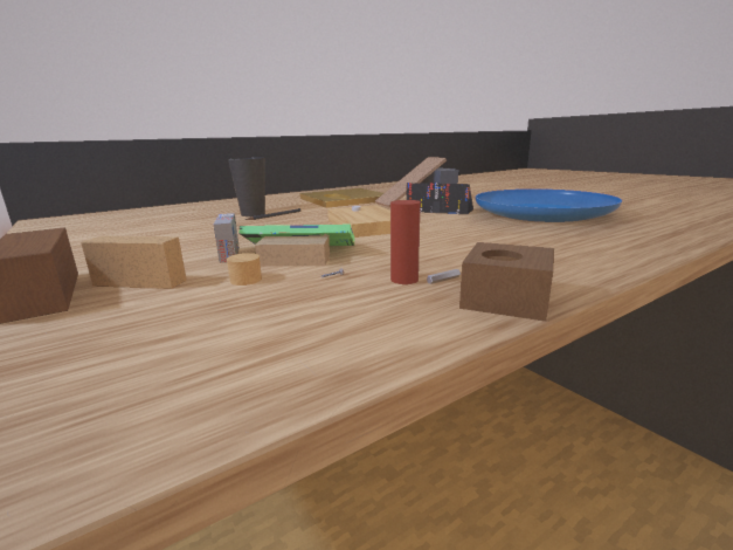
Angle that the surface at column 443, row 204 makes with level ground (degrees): 90
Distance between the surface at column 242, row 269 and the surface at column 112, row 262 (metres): 0.13
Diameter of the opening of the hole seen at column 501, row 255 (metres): 0.03
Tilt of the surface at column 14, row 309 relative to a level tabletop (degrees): 90
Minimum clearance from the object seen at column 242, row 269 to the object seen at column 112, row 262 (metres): 0.05
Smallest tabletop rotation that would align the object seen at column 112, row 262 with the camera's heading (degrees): 81
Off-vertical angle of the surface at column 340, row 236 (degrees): 61
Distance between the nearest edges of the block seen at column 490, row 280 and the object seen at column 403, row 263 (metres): 0.05
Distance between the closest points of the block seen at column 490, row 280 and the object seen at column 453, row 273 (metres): 0.02
